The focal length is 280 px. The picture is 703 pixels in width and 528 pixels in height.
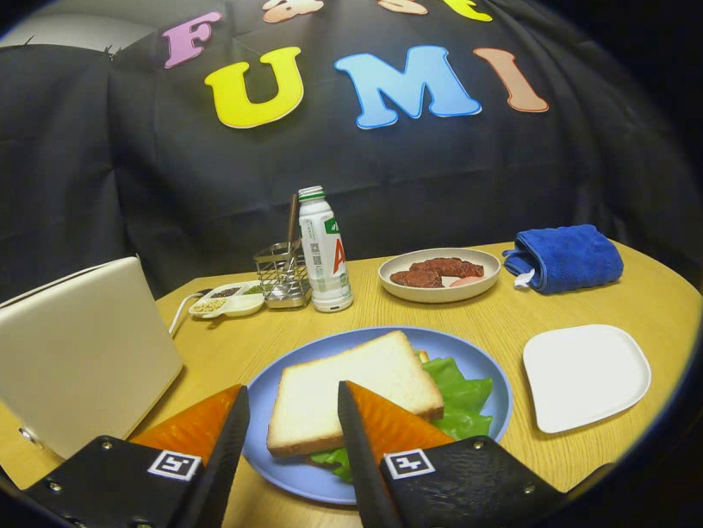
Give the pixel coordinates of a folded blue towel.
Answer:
(563, 257)

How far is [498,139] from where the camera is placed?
2.159 feet

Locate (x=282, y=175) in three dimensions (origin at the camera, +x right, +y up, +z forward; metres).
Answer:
(-0.185, 0.287, 0.742)

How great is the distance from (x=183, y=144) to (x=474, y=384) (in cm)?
99.2

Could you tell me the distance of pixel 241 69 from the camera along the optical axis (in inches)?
26.04

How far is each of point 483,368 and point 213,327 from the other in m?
0.415

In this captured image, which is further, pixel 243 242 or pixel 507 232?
pixel 243 242

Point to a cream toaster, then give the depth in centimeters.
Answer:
[75,355], 13.4 centimeters

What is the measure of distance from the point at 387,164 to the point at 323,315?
0.506 meters

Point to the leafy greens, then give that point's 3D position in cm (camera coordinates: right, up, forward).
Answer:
(463, 398), at (8.1, -10.1, 16.2)

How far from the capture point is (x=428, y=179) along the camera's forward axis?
71.3 cm

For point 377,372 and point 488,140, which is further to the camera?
point 488,140

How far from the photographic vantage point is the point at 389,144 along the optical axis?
698 mm

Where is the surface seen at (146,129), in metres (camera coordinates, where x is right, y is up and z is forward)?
(-0.696, 0.576, 0.702)

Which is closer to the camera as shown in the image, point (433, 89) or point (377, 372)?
point (377, 372)

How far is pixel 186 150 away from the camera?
72.9cm

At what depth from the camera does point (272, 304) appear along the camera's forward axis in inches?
18.76

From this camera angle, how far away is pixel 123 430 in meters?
0.153

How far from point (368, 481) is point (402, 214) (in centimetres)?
73.3

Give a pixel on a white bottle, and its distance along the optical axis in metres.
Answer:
(325, 251), 0.412 metres

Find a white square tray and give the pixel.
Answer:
(583, 376)

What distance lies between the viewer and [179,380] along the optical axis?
27.7 cm

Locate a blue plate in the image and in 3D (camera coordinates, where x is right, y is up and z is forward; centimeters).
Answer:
[286,462], at (-3.7, -16.1, 14.8)
